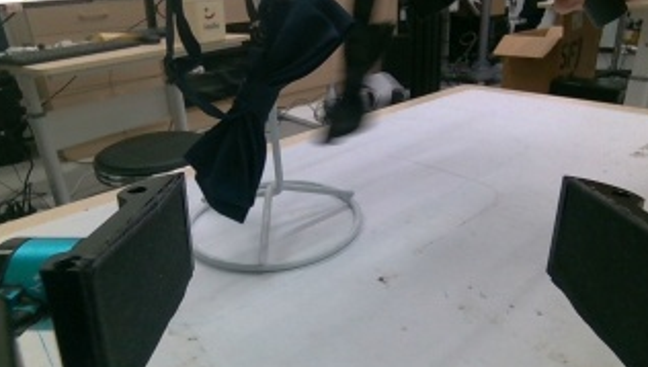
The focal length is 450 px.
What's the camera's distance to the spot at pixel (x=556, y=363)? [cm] 20.8 cm
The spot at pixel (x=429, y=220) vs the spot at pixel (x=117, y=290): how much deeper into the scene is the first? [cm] 27.5 cm
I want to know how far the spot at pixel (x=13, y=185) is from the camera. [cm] 209.3 cm
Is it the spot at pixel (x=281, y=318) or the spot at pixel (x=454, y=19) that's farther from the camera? the spot at pixel (x=454, y=19)
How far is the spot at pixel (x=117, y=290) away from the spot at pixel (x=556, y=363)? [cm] 21.3 cm
